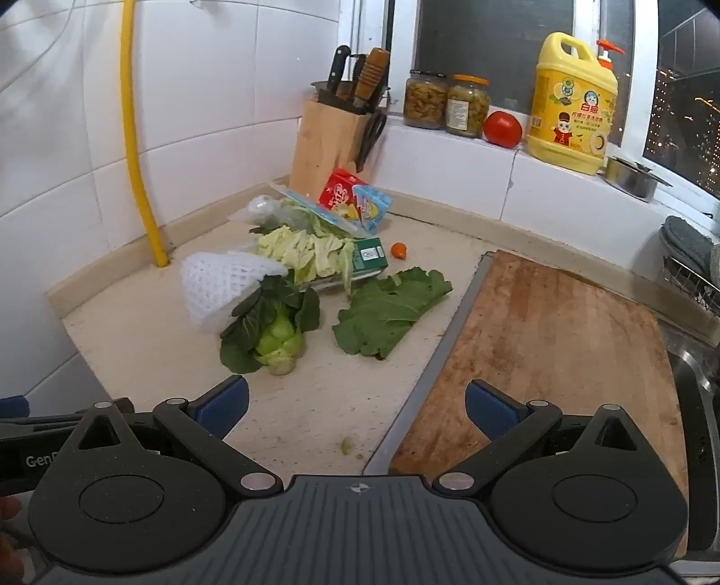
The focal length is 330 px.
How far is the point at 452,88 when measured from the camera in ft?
1.60

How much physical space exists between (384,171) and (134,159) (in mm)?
442

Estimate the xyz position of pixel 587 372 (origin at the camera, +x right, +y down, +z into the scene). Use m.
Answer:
(0.232, 0.067, 0.285)

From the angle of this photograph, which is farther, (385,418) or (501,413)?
(385,418)

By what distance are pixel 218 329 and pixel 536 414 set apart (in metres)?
0.27

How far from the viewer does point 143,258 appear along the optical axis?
426mm

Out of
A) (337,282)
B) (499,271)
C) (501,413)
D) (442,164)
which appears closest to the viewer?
(501,413)

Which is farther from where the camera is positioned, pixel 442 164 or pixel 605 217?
pixel 442 164

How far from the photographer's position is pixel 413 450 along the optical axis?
222 mm

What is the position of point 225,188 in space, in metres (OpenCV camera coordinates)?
(-0.248, -0.215, 0.542)

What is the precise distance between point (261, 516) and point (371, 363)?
274mm

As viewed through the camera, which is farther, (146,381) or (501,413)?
(146,381)

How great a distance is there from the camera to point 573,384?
0.899ft

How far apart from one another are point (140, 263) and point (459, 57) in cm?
68.7

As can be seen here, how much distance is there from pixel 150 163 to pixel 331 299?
345 millimetres

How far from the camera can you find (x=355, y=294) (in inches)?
14.92

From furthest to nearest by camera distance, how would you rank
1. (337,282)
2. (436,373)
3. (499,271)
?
(499,271) → (337,282) → (436,373)

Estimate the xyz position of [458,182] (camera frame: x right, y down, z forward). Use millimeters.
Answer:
(168, -221, 544)

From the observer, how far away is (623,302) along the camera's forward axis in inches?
15.51

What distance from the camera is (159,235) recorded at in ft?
1.37

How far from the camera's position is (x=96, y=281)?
14.37 inches

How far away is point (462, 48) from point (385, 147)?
0.904ft

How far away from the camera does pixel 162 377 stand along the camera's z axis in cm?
28.0
